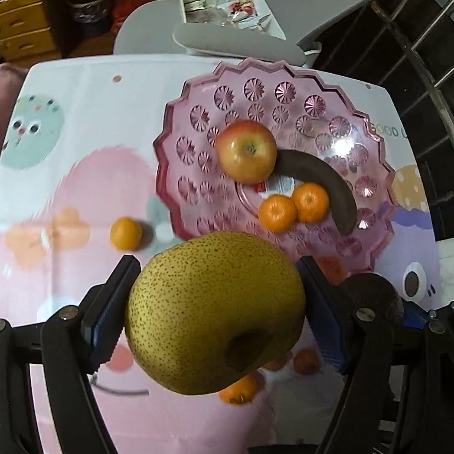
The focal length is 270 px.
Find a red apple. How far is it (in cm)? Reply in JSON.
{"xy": [245, 147], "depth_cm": 25.9}
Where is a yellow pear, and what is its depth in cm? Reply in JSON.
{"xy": [214, 307], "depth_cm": 7.8}
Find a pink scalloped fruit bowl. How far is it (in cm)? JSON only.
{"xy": [310, 115], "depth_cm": 32.7}
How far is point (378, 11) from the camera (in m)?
0.51
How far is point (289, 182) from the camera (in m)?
0.32
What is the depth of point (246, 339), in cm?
8.2
